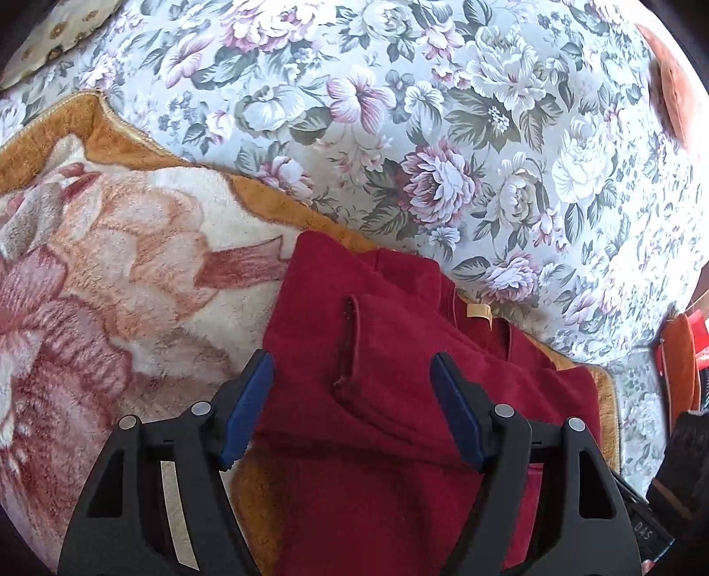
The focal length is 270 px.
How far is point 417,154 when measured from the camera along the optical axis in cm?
22.8

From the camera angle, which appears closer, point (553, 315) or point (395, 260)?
point (395, 260)

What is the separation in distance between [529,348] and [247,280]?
34.0 centimetres

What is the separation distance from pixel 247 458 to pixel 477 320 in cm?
25.5

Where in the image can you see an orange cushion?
(674,98)

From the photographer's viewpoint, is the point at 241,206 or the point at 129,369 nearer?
the point at 129,369

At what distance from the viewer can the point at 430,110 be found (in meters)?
0.209

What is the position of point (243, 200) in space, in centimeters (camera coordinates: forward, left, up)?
(22.1, 9.5, 8.0)

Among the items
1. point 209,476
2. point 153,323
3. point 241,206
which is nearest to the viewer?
point 209,476

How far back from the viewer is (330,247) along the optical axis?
0.196 metres

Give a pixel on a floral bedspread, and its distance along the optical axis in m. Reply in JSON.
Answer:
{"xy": [443, 133], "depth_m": 0.218}

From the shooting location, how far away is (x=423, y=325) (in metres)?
0.177

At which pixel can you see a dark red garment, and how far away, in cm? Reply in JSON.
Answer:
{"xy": [390, 355], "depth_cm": 14.8}

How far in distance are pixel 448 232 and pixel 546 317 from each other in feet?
0.696

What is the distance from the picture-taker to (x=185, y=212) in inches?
7.47

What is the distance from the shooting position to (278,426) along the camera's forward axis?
122 millimetres

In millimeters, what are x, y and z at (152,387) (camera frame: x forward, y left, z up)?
(115, 110, -54)

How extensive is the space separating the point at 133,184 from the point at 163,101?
0.124 m

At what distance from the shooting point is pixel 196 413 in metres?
0.069

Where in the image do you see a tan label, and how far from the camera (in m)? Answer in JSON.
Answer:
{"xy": [481, 313], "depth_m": 0.276}

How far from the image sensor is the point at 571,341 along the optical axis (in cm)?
34.4

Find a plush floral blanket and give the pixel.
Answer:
(111, 248)
